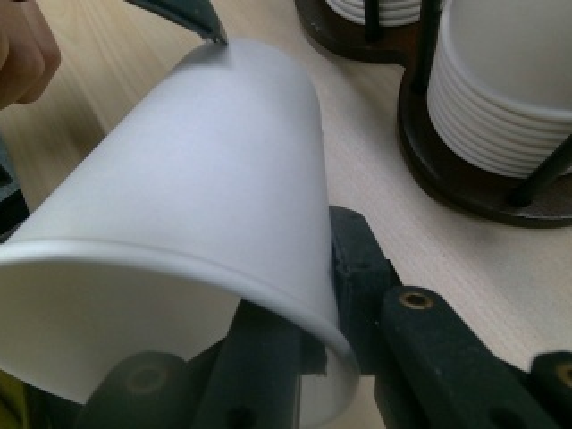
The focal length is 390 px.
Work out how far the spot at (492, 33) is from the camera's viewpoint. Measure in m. approximately 0.108 m
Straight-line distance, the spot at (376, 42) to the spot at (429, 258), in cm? approximately 10.7 cm
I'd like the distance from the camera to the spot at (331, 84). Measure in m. approximately 0.198 m
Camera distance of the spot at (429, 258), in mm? approximately 161 mm
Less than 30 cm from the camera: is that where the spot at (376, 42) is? yep
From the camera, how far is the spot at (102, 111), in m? approximately 0.225 m
